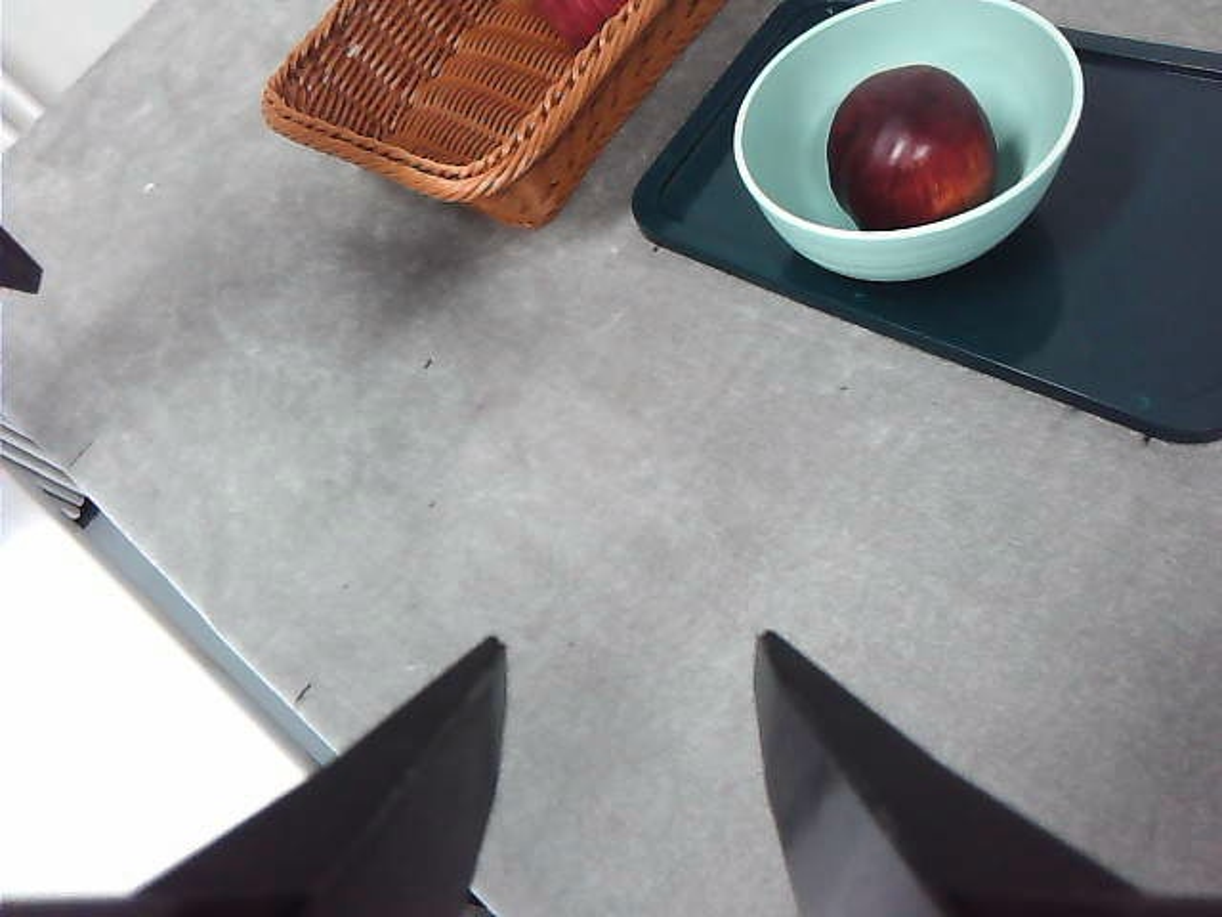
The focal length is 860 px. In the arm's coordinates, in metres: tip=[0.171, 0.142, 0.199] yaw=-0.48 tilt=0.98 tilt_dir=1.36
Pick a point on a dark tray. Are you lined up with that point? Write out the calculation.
Dark tray: pixel (1093, 310)
Going straight down, the gripper lands at: (838, 840)
Gap right in the image ≈ 0.113 m
Gap up in the image ≈ 0.170 m
Image right, in the arm's axes = (cos(yaw), sin(yaw)) = (cos(-0.48), sin(-0.48)) = (0.887, -0.462)
Image up, in the arm's axes = (-sin(yaw), cos(yaw)) = (0.462, 0.887)
Move = gap right × image right + gap up × image up = 0.113 × (0.887, -0.462) + 0.170 × (0.462, 0.887) = (0.179, 0.099) m
Target = tip + move = (0.171, 0.142) + (0.179, 0.099) = (0.350, 0.241) m
Length of the move = √(0.179² + 0.099²) = 0.205 m
Lined up (within 0.02 m)? 0.205 ≥ 0.02, so no
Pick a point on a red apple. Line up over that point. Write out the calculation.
Red apple: pixel (909, 144)
Going straight down, the gripper lands at: (838, 840)
Gap right in the image ≈ 0.062 m
Gap up in the image ≈ 0.213 m
Image right, in the arm's axes = (cos(yaw), sin(yaw)) = (cos(-0.48), sin(-0.48)) = (0.887, -0.462)
Image up, in the arm's axes = (-sin(yaw), cos(yaw)) = (0.462, 0.887)
Move = gap right × image right + gap up × image up = 0.062 × (0.887, -0.462) + 0.213 × (0.462, 0.887) = (0.153, 0.160) m
Target = tip + move = (0.171, 0.142) + (0.153, 0.160) = (0.324, 0.302) m
Length of the move = √(0.153² + 0.160²) = 0.221 m
Lined up to begin with (within 0.02 m)? 0.221 ≥ 0.02, so no
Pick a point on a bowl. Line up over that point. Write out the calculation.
Bowl: pixel (1020, 67)
Going straight down, the gripper lands at: (838, 840)
Gap right in the image ≈ 0.106 m
Gap up in the image ≈ 0.250 m
Image right, in the arm's axes = (cos(yaw), sin(yaw)) = (cos(-0.48), sin(-0.48)) = (0.887, -0.462)
Image up, in the arm's axes = (-sin(yaw), cos(yaw)) = (0.462, 0.887)
Move = gap right × image right + gap up × image up = 0.106 × (0.887, -0.462) + 0.250 × (0.462, 0.887) = (0.210, 0.173) m
Target = tip + move = (0.171, 0.142) + (0.210, 0.173) = (0.381, 0.315) m
Length of the move = √(0.210² + 0.173²) = 0.272 m
Lined up to begin with (within 0.02 m)? 0.272 ≥ 0.02, so no
